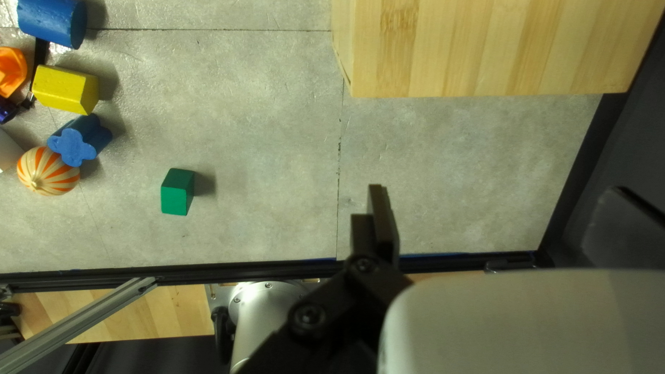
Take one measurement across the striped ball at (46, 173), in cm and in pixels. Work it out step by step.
Real span ≈ 4.4 cm
Opposite edges: (34, 191), (60, 155)
Span in pixels = √((60 − 34)² + (191 − 155)²) = 44 px
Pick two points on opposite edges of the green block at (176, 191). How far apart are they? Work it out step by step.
Real span ≈ 5.3 cm
Opposite edges: (174, 214), (180, 169)
Span in pixels = √((180 − 174)² + (214 − 169)²) = 45 px
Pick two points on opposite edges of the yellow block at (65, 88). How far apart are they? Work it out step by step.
Real span ≈ 3.8 cm
Opposite edges: (61, 109), (70, 70)
Span in pixels = √((70 − 61)² + (109 − 70)²) = 40 px
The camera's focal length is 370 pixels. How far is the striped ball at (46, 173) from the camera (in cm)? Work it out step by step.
Depth = focal length × real span ÷ span in pixels = 370 × 4.4 ÷ 44 = 37.0 cm
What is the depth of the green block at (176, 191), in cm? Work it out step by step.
Depth = focal length × real span ÷ span in pixels = 370 × 5.3 ÷ 45 = 43.6 cm
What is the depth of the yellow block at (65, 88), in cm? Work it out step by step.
Depth = focal length × real span ÷ span in pixels = 370 × 3.8 ÷ 40 = 35.1 cm
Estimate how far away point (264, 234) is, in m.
0.50
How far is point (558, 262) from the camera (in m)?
0.60
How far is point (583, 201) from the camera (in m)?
0.56
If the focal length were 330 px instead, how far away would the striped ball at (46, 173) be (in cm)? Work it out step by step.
Depth = focal length × real span ÷ span in pixels = 330 × 4.4 ÷ 44 = 33.0 cm
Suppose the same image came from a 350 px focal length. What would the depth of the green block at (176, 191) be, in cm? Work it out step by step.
Depth = focal length × real span ÷ span in pixels = 350 × 5.3 ÷ 45 = 41.2 cm
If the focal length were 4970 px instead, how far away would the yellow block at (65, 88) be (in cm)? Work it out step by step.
Depth = focal length × real span ÷ span in pixels = 4970 × 3.8 ÷ 40 = 472.1 cm
